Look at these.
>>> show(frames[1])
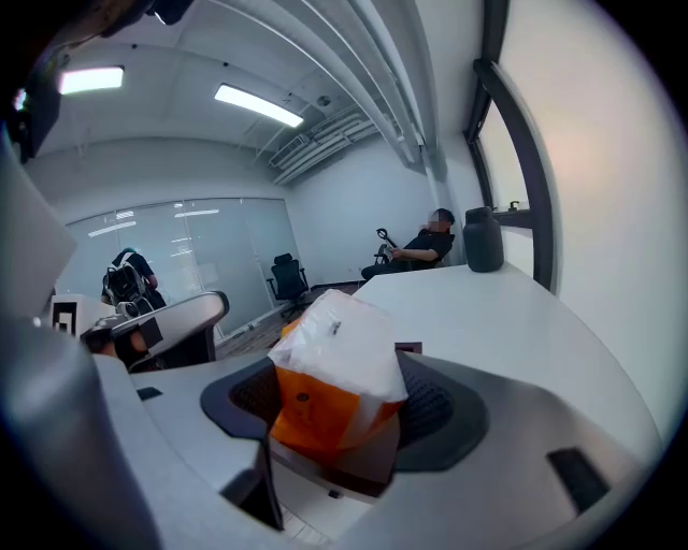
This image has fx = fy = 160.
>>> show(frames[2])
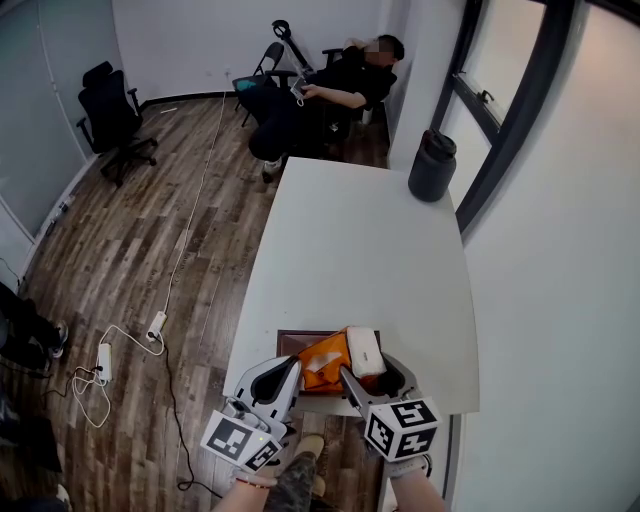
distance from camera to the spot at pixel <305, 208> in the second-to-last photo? 3.52 m.
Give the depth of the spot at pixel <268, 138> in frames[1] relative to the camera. 2.47 m.
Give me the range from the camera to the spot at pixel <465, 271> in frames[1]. 0.55 m.
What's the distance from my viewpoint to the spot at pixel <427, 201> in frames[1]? 2.42 m.
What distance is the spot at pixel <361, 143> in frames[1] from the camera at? 2.59 m.
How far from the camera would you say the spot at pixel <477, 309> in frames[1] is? 0.30 m.
